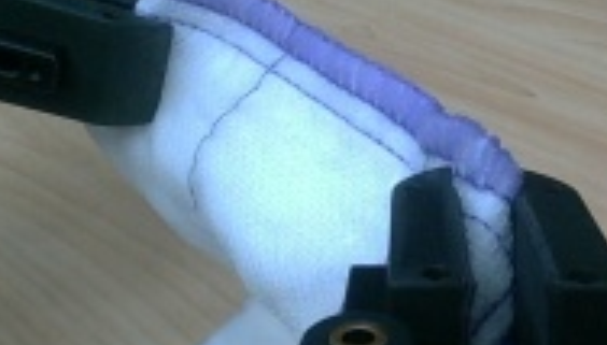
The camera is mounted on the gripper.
At what distance from the camera does the surface at (272,182) appear? Answer in mm.
114 mm
Can you tell how much farther the camera is from the surface at (182,182) than from the surface at (505,295)? Answer in mm.
43 mm
distance from camera to the cloth near (276,159)? Answer in mm.
116 mm
Between the surface at (369,133) and the surface at (385,53), which is further from where the shot was taken?
the surface at (385,53)
the surface at (450,85) or the surface at (246,111) nearer to camera
the surface at (246,111)
how far is it the surface at (450,85) to the cloth near (276,159)
Answer in mm.
217 mm
